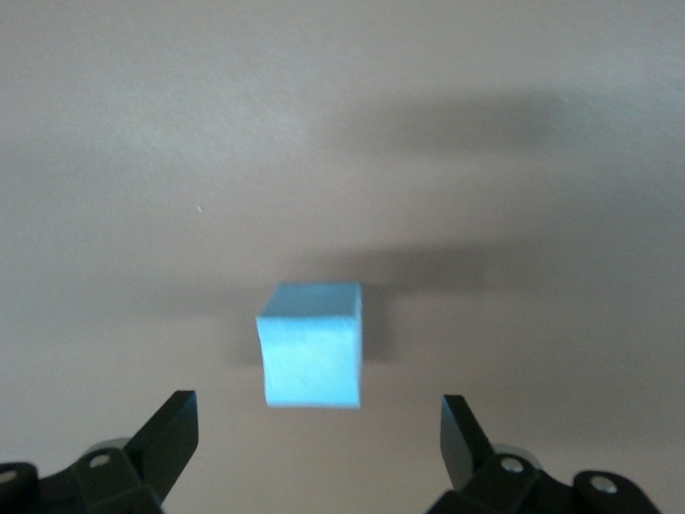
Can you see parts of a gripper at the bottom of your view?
Yes, on both sides.
The blue block near x=311, y=348 further away than the spot at pixel x=97, y=468? True or false?
True
What's the camera's distance to the spot at pixel x=180, y=139? Report lengths in centimetres.
Estimated at 26.7 cm.
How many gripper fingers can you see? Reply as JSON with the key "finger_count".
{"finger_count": 2}
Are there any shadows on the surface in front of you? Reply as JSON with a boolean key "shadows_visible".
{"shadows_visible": true}
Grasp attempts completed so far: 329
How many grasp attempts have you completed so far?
329 grasp attempts
